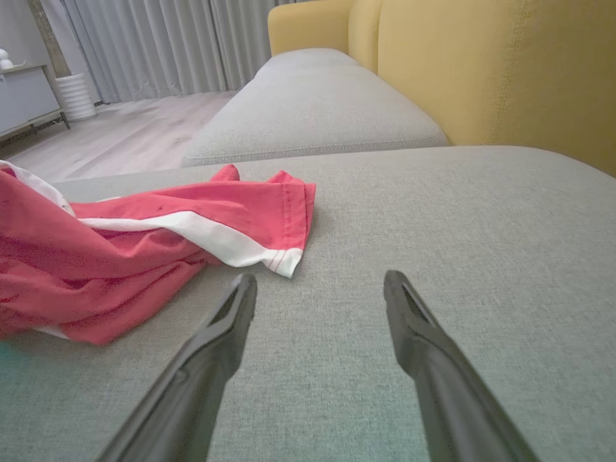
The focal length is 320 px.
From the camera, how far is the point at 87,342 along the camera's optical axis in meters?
0.192

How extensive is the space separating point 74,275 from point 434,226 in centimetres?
25.7

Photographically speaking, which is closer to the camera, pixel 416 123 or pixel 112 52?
pixel 416 123

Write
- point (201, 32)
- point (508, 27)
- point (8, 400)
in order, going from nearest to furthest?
point (8, 400), point (508, 27), point (201, 32)

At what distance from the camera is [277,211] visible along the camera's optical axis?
252 mm

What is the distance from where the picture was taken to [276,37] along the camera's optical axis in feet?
8.715

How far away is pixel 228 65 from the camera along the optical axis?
352.4cm

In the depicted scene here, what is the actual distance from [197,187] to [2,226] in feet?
0.403

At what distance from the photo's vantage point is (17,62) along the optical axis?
2.548m

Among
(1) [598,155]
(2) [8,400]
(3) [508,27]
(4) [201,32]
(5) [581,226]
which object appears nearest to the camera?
(2) [8,400]

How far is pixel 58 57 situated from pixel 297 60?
251.2cm

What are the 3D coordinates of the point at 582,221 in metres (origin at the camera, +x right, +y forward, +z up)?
(0.230, 0.255, 0.008)

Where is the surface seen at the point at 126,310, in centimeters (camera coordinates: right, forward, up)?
(-11.1, 19.2, -4.9)

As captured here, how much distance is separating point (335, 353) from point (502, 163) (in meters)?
0.327

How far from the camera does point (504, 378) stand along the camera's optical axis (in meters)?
0.151

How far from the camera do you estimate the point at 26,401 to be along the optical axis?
165 millimetres

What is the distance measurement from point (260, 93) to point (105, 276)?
2.955 feet

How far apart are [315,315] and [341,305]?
1.8cm

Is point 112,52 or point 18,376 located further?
point 112,52

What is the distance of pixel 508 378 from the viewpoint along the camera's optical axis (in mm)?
150

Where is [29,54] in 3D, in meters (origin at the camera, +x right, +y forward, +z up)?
(-2.328, 2.683, 1.480)

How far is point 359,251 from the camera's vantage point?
0.238 m
